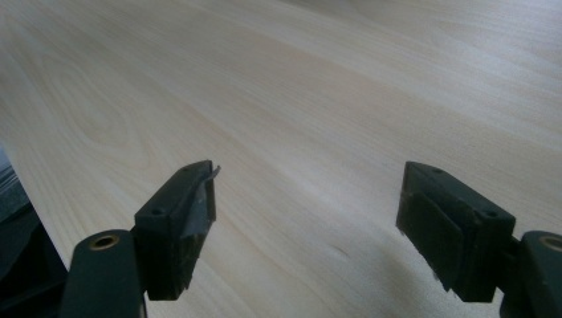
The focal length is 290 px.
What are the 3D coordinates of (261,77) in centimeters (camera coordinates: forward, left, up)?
(19.8, 1.3, 5.6)

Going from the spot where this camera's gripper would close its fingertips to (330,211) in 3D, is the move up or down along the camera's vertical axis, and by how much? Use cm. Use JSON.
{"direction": "down", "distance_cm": 1.9}

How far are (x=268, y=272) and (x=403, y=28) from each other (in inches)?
7.08

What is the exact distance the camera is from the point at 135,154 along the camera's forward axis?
0.183 meters

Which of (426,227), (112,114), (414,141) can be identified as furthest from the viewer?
(112,114)

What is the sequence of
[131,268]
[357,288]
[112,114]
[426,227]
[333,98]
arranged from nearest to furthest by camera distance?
[131,268] → [426,227] → [357,288] → [333,98] → [112,114]

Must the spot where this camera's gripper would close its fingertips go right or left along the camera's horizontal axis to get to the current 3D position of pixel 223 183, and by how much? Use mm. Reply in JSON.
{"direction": "left", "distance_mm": 40}

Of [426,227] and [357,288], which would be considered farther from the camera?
[357,288]

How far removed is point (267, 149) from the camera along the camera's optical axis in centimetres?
16.6

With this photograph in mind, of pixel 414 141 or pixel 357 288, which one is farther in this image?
pixel 414 141

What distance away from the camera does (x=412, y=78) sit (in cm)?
17.2

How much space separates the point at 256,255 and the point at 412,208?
76mm

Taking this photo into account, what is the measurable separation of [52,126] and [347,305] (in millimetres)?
237

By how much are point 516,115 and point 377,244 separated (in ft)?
0.329

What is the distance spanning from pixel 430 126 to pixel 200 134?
0.436 feet

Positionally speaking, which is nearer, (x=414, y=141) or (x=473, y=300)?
(x=473, y=300)

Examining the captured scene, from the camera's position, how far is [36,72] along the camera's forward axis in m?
0.259

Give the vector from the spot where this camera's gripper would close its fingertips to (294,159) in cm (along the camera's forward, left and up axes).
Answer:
(4.6, 0.1, 0.6)

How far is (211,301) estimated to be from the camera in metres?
0.128

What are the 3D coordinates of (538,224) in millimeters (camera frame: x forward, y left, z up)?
(119, -108, -27)

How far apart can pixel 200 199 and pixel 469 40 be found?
0.191m

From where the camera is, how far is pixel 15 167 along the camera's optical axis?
0.198 meters

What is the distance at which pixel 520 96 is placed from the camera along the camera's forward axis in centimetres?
15.2

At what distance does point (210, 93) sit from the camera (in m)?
0.200

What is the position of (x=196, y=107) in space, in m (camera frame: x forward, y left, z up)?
(0.194, 0.056, 0.034)

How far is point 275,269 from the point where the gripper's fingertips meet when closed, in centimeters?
4.8

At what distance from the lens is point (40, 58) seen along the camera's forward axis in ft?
0.884
